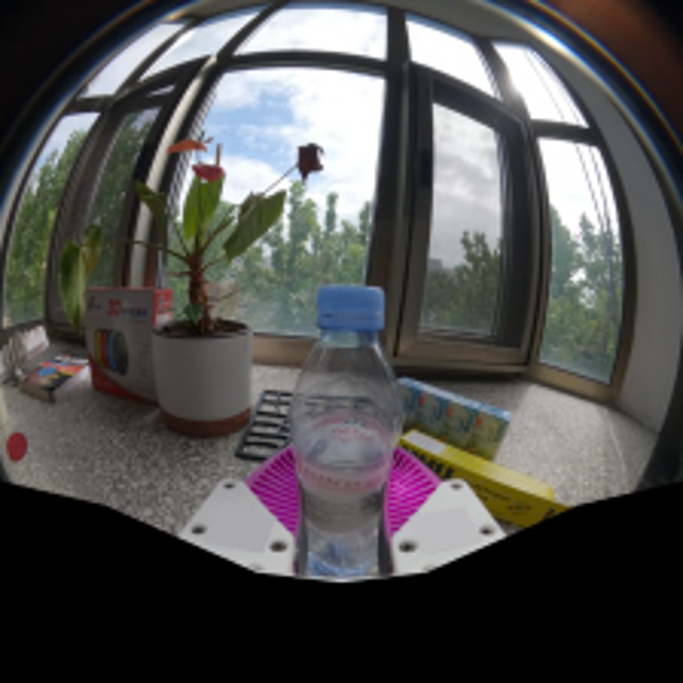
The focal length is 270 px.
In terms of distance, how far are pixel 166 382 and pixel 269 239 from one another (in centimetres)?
49.6

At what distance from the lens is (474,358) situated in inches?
28.83

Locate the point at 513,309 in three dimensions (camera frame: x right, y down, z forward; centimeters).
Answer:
(60.5, -11.0, 79.5)

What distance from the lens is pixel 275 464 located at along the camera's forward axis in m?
0.113

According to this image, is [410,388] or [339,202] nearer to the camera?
[410,388]

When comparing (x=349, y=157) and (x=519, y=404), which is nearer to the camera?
(x=519, y=404)

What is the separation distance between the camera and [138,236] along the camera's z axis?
53.6 centimetres

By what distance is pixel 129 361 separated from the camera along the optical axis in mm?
361

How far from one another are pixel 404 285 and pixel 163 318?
0.554 m

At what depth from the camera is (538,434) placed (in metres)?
0.416

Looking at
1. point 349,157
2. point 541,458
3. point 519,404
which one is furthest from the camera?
point 349,157

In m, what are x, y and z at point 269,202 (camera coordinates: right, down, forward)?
(-0.117, -0.224, 0.381)

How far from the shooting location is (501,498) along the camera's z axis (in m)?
0.217

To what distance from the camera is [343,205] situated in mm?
686

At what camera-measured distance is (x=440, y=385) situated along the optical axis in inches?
27.38

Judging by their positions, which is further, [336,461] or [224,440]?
[224,440]

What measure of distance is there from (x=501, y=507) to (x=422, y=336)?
54.1 cm

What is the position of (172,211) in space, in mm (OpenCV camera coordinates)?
(-500, -379, 596)

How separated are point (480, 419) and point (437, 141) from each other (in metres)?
0.808

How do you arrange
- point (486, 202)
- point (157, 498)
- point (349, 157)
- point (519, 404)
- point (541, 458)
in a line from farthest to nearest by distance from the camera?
1. point (486, 202)
2. point (349, 157)
3. point (519, 404)
4. point (541, 458)
5. point (157, 498)

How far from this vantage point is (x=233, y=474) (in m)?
0.276

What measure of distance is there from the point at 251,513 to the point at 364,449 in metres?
0.048

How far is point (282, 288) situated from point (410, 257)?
0.351 m
